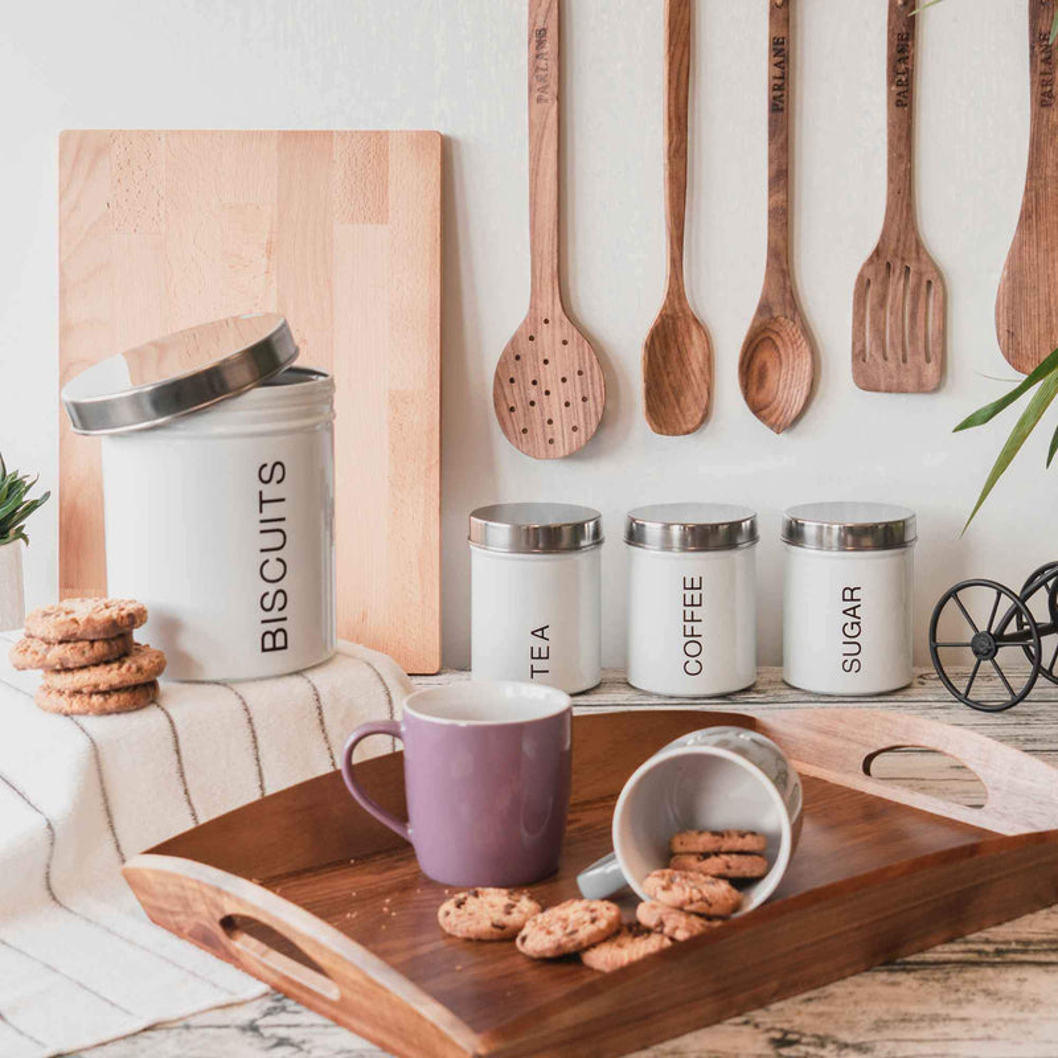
Edge to edge, how wide is the white storage canister at (218,496)? ~13.4 cm
Edge to edge, how wide is the white ceramic mug at (701,804)? ~12.7 cm
Edge to edge, how wide is the purple mug at (479,780)? ~11.1 cm
how long is the chocolate chip cookie at (111,672) actually, not in the image ~6.8 cm
Which has the larger distance to the camera, the tray handle cutout at (909,778) or the white ceramic mug at (701,804)? The tray handle cutout
Longest visible extent of the stainless steel lid at (179,373)? ~13.6 cm
